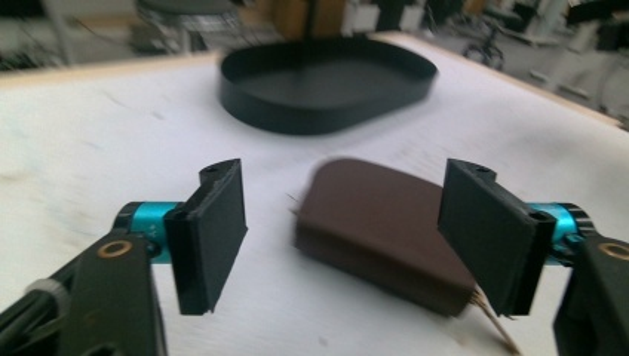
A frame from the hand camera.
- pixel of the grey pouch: grey pouch not visible
